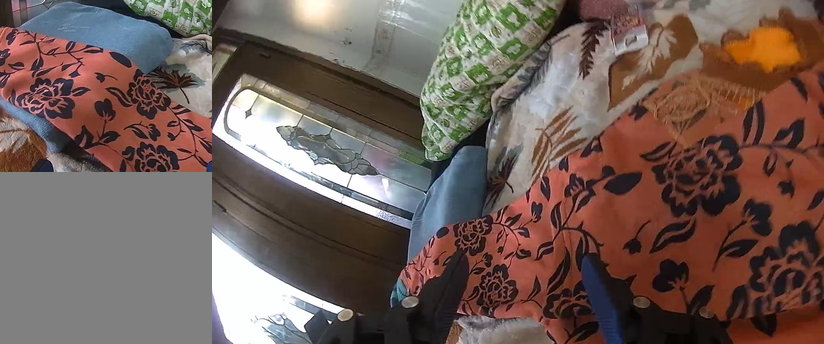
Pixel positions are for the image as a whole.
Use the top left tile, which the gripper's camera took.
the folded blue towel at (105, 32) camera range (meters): 0.30
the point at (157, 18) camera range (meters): 0.38
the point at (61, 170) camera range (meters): 0.17
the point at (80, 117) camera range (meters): 0.17
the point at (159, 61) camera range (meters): 0.32
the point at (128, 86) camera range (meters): 0.22
